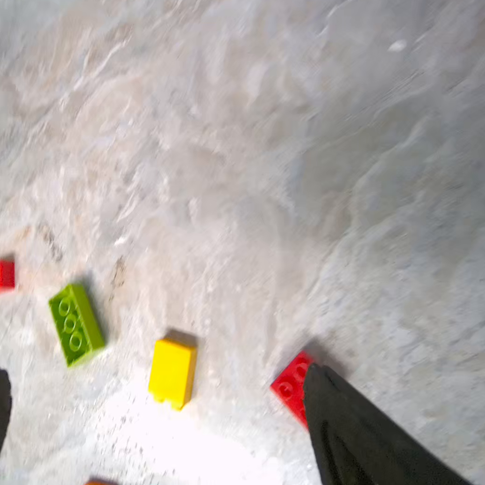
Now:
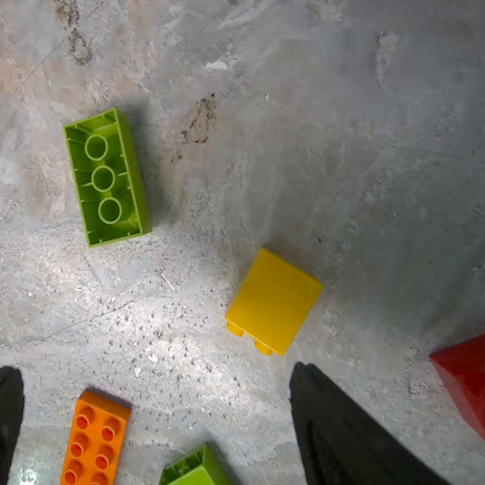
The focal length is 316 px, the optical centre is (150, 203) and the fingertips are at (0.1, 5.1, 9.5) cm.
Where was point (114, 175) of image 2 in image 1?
[74, 320]
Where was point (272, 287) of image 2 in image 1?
[165, 361]
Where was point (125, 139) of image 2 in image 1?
[79, 297]
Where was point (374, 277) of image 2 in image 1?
[227, 337]
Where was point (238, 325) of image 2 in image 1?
[158, 395]
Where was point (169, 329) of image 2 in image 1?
[129, 413]
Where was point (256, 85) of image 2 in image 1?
[140, 245]
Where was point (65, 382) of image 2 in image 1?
[76, 479]
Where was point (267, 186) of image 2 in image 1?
[158, 299]
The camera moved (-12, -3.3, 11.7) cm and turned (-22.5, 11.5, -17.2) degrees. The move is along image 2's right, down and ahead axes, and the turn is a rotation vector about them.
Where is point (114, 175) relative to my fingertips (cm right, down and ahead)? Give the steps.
Match in image 1: (74, 320)
Lens distortion: small
With the camera's turn undone = (74, 320) rotated by (22.5, -11.5, 17.2) degrees = (-6, 158)
Shift in x = -6 - 114 = -120 px
Pixels from centre = -6 - 150 = -156 px
Depth = (focal length * move right - pixels from centre * move ahead) / shift = (316 * (-12) - (-156) * 11.7) / (-120) = (-3792 - (-1825.2)) / (-120) = -1966.8 / (-120) = 16.4 cm
Right of the camera: about -1.8 cm
Down from the camera: about -1.3 cm
Offset = (right, down, depth) - fingertips = (-1.8, -1.3, 16.4) - (0.1, 5.1, 9.5) = (-1.9, -6.4, 6.9) cm
Between the fingers? no
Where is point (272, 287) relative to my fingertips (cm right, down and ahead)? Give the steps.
Match in image 1: (165, 361)
Lens distortion: small
With the camera's turn undone = (165, 361) rotated by (22.5, -11.5, 17.2) degrees = (77, 217)
Shift in x = 77 - 272 = -195 px
Pixels from centre = 77 - 150 = -73 px
Depth = (focal length * move right - pixels from centre * move ahead) / shift = (316 * (-12) - (-73) * 11.7) / (-195) = (-3792 - (-854.1)) / (-195) = -2937.9 / (-195) = 15.1 cm
Right of the camera: about 5.8 cm
Down from the camera: about 3.7 cm
Offset = (right, down, depth) - fingertips = (5.8, 3.7, 15.1) - (0.1, 5.1, 9.5) = (5.7, -1.4, 5.6) cm
Between the fingers? no
